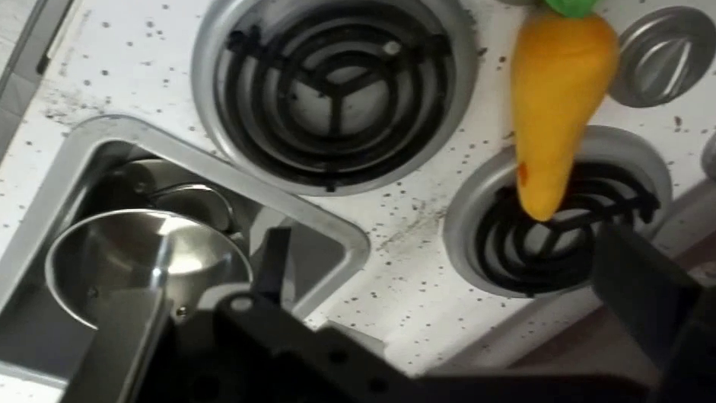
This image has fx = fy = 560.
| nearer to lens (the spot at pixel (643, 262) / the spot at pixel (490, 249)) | the spot at pixel (643, 262) |
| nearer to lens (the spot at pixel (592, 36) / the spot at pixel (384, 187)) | the spot at pixel (592, 36) |
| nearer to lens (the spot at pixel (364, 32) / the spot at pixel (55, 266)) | the spot at pixel (364, 32) |
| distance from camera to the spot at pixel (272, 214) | 34.2 cm |
